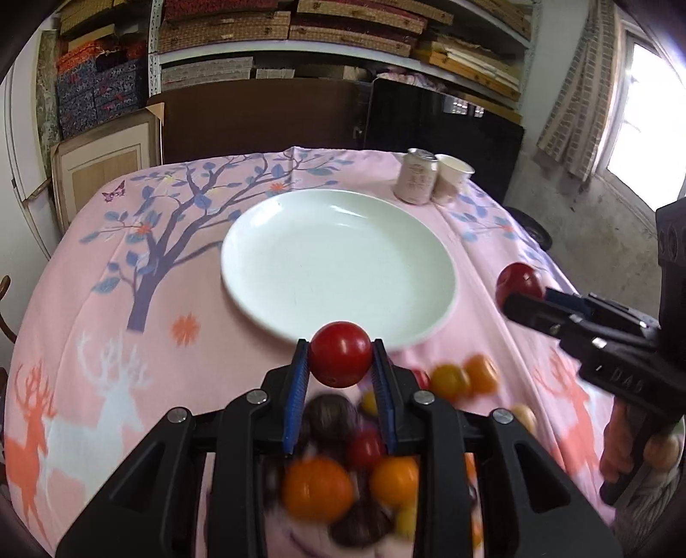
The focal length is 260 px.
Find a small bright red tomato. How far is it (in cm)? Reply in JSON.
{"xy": [341, 354], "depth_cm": 10.6}
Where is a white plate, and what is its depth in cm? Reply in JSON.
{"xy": [339, 258], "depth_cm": 30.7}
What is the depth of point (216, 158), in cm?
47.2
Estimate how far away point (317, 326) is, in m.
0.237
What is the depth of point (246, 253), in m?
0.270
